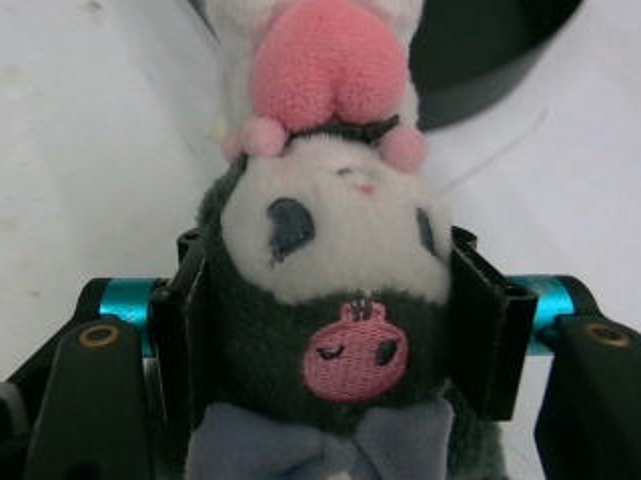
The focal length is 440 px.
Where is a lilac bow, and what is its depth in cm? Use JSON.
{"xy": [245, 447], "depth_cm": 6.1}
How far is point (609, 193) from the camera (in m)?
0.167
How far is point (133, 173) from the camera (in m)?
0.180
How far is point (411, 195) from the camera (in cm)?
7.0
